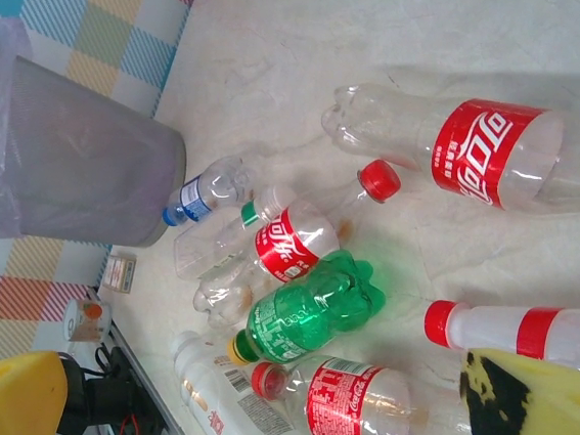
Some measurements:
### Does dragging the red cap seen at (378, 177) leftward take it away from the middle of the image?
no

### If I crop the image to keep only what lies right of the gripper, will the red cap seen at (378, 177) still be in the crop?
yes

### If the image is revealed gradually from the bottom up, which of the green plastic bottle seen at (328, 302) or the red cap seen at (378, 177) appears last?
the red cap

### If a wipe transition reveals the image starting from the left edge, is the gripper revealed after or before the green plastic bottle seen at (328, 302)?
before

